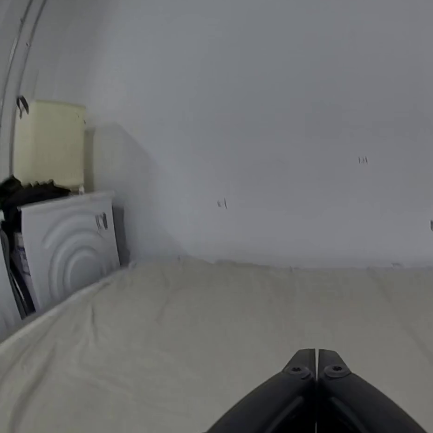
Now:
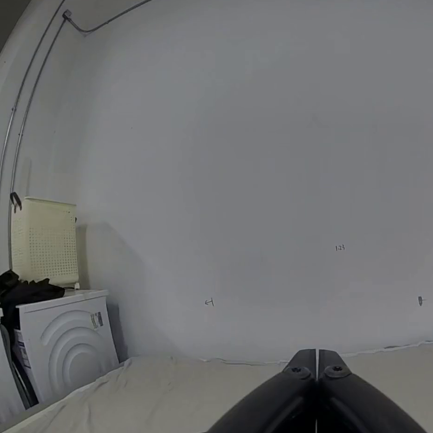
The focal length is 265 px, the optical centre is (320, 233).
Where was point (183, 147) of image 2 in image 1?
[209, 46]
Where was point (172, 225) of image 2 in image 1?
[189, 124]
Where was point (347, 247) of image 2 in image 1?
[370, 160]
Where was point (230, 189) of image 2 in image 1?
[256, 90]
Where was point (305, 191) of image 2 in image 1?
[334, 100]
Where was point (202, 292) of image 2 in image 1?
[216, 192]
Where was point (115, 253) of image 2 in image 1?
[124, 153]
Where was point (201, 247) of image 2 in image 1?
[219, 146]
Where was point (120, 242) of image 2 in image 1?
[131, 142]
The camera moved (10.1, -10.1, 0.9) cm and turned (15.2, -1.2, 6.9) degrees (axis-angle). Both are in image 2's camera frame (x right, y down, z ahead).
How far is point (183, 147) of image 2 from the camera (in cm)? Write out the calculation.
In image 1: (209, 46)
Lens distortion: too large to triangulate
Depth ≈ 122.6 cm
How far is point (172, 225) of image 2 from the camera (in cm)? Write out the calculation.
In image 1: (189, 124)
Lens distortion: too large to triangulate
Depth ≈ 121.0 cm
